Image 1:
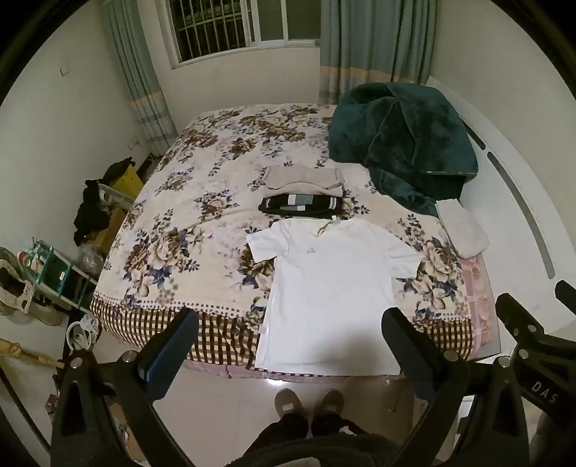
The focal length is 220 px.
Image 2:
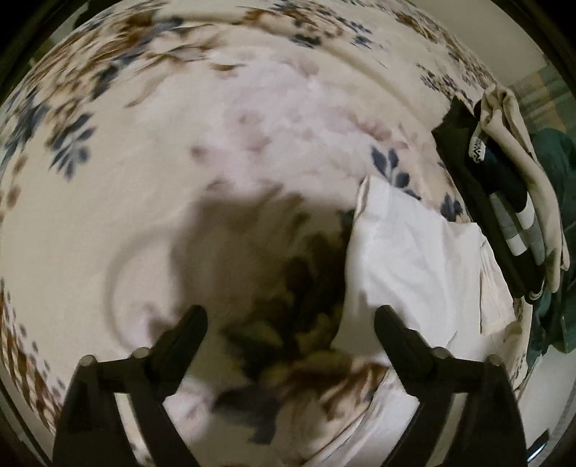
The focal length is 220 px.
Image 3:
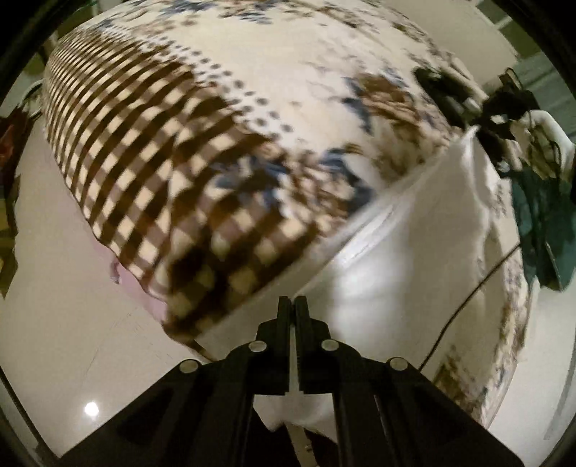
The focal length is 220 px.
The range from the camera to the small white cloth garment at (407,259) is 21 cm.
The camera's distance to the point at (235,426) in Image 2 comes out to 9 cm.
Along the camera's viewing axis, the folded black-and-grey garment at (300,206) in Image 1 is 83 cm out.
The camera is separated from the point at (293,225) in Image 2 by 12 cm.
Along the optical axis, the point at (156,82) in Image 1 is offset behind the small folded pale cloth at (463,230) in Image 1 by 58 cm.
